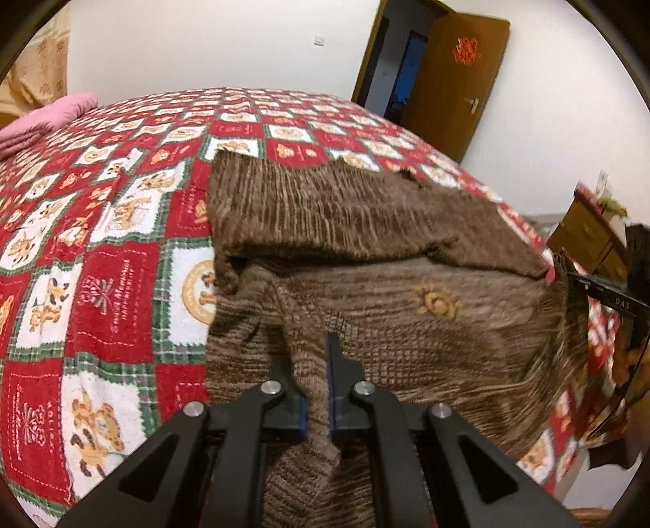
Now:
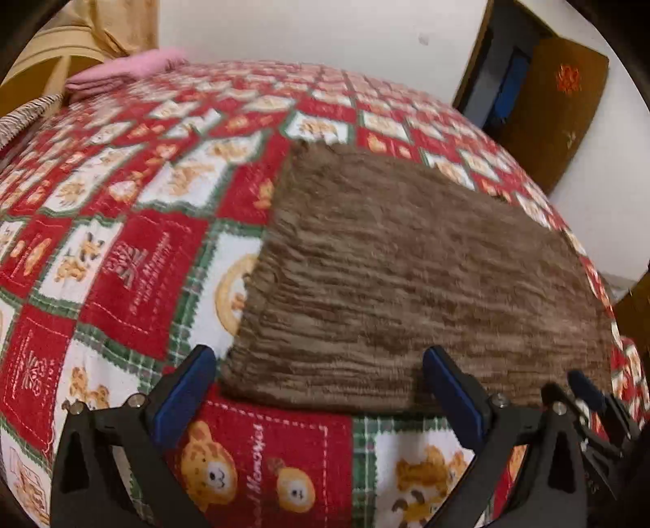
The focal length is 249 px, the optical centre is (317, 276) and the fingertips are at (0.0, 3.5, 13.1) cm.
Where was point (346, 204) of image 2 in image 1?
[272, 205]
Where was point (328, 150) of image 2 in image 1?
[245, 164]
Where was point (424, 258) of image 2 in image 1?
[349, 237]
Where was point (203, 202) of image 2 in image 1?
[150, 229]
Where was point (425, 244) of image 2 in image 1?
[347, 225]
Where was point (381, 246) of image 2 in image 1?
[312, 233]
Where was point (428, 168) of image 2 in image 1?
[334, 162]
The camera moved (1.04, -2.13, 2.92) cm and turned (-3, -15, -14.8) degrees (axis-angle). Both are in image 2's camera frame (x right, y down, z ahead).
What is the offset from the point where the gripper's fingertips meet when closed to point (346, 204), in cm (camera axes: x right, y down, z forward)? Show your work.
Match in image 1: (272, 205)
Lens distortion: too large to triangulate
Estimated depth ≈ 16.5 cm
Right of the camera ≈ 2.0 cm
Down from the camera ≈ -5.0 cm
From the fingertips = (right, down, depth) − fingertips = (2.0, -5.0, 16.5) − (0.0, 3.5, 13.1) = (2.0, -8.5, 3.4) cm
If I closed now, would that point be between the fingertips? no
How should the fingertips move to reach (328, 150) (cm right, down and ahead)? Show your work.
Match in image 1: (245, 164)
Lens distortion: too large to triangulate
Estimated depth ≈ 20.6 cm
Right of the camera ≈ 1.1 cm
Down from the camera ≈ -11.5 cm
From the fingertips = (right, down, depth) − fingertips = (1.1, -11.5, 20.6) − (0.0, 3.5, 13.1) = (1.1, -15.0, 7.5) cm
If I closed now, would that point be between the fingertips? no
